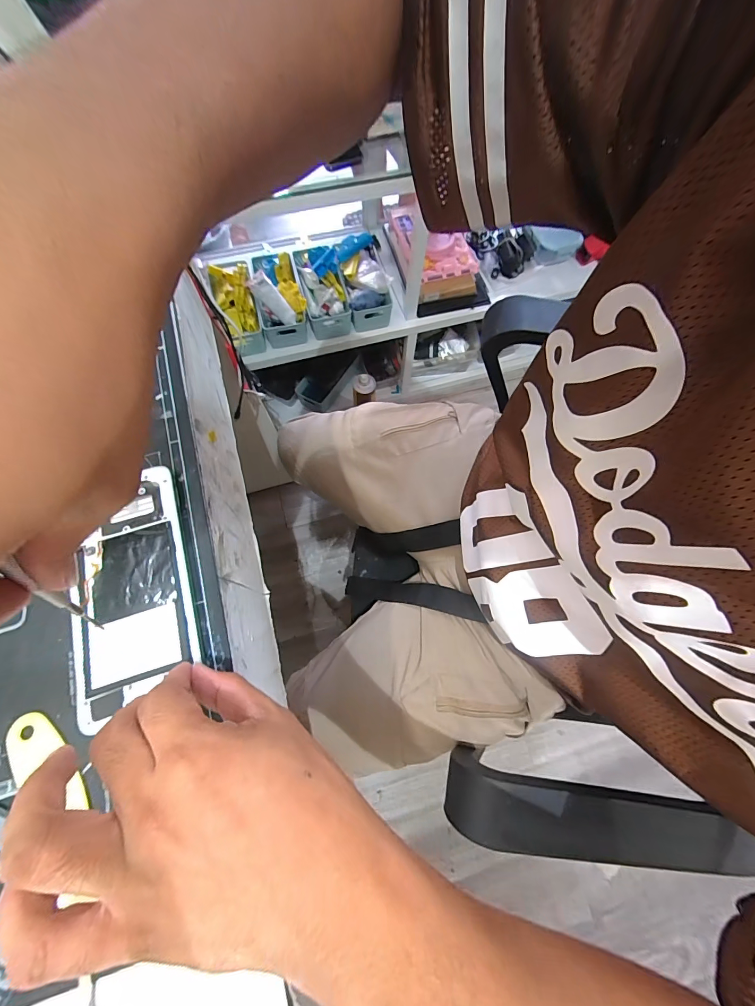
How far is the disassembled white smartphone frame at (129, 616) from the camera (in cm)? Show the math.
Endpoints: (163, 466), (87, 737)
Actual span ≈ 19.1 cm
Span in the image = sqrt((163 - 87)^2 + (737 - 466)^2) = 281 px
Focal length ≈ 360 px
Depth = focal length * actual span / span in the image = 360 * 19.1 / 281 = 24.5 cm
